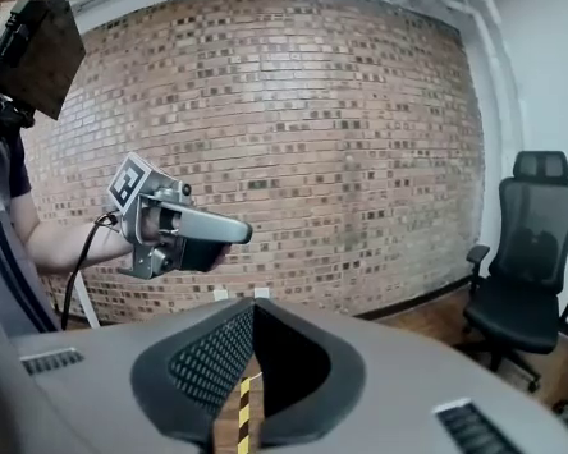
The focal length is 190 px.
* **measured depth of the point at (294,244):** 109.1 centimetres
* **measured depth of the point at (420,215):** 117.7 centimetres
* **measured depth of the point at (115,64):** 64.0 centimetres
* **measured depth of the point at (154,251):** 18.5 centimetres
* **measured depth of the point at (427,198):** 115.7 centimetres
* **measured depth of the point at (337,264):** 116.3 centimetres
